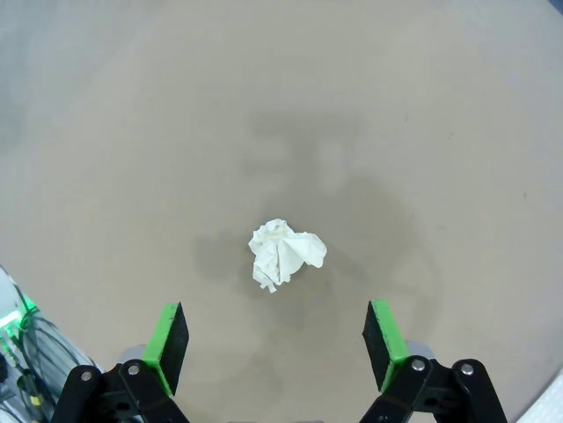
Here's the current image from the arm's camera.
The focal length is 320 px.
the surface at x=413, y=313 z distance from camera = 242 millimetres
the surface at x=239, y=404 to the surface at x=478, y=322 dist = 238 millimetres
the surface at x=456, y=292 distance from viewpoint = 236 millimetres
